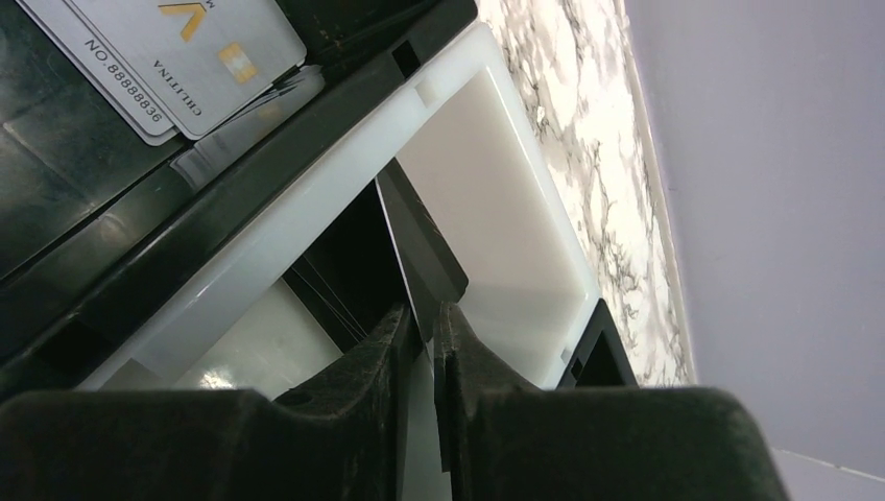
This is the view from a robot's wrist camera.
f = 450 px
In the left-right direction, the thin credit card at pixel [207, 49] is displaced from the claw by 6.8 cm to the left.
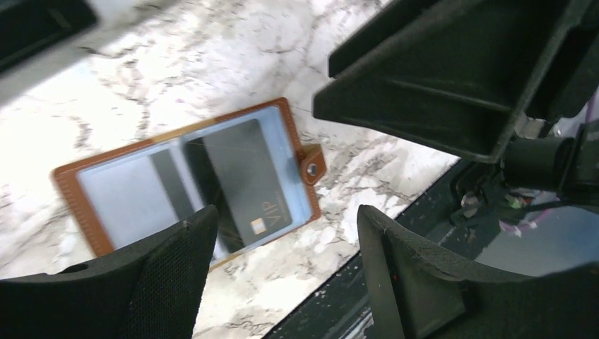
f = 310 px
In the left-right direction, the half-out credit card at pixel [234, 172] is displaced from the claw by 4.0 cm to the left.
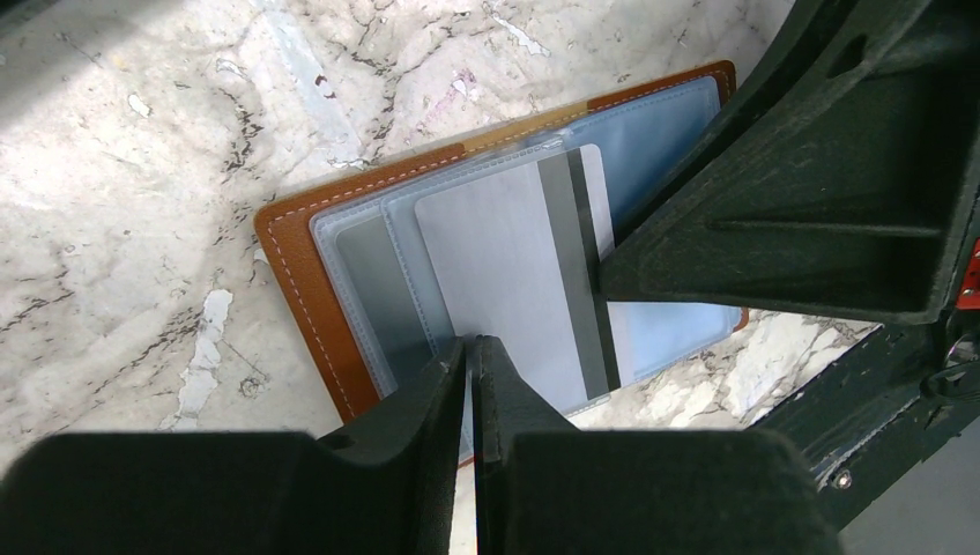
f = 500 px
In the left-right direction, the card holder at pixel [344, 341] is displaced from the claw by 3.5 cm to the left.
